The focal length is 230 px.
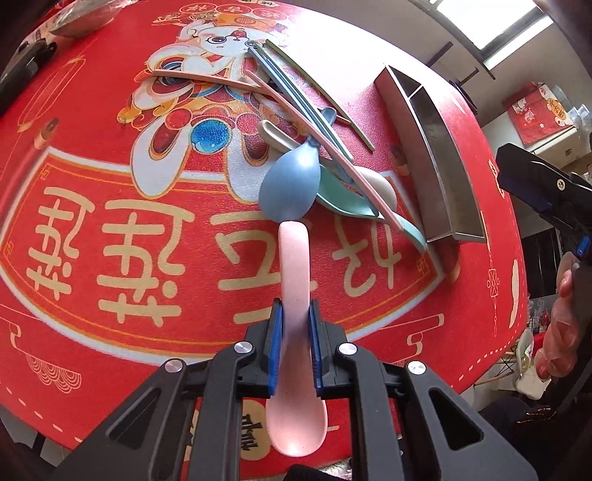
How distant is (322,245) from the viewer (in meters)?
0.172

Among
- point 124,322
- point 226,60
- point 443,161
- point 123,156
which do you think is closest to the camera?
point 124,322

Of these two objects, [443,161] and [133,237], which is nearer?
[133,237]

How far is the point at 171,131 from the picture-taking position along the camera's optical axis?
15.2 cm

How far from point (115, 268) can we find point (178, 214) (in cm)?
5.9

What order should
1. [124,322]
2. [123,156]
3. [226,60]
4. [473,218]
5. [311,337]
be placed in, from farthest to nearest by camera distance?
[473,218]
[226,60]
[123,156]
[124,322]
[311,337]

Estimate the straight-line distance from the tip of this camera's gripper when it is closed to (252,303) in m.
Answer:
0.031

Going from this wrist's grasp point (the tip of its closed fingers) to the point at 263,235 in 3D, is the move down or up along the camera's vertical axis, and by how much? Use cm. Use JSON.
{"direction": "up", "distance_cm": 4.2}

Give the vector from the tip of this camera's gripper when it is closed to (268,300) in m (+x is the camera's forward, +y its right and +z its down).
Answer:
(0.018, -0.017, 0.001)

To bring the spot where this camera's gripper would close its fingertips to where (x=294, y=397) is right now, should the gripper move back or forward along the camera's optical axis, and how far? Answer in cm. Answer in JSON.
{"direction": "back", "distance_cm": 2.8}

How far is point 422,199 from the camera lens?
0.714 ft

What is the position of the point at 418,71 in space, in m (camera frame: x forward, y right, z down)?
(0.394, 0.323, -0.455)

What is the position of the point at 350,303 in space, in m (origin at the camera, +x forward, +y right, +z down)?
(0.168, 0.043, 0.045)

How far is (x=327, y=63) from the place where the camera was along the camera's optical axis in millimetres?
249

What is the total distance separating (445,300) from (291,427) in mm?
207

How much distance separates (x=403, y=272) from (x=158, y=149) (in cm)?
23.7

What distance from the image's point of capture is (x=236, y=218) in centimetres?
15.5

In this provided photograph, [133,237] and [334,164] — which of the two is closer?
[133,237]

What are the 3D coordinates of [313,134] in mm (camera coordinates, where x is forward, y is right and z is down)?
(174, 16, -94)

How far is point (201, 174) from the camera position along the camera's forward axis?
0.153 meters

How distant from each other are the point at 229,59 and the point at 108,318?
28.3cm

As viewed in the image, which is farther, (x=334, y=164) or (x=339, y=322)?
(x=334, y=164)

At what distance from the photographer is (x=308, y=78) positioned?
8.68 inches

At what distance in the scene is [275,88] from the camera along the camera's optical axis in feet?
0.653

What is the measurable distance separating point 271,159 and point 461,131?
1.567 feet

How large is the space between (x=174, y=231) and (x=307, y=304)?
0.324 feet

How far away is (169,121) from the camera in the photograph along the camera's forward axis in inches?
6.02
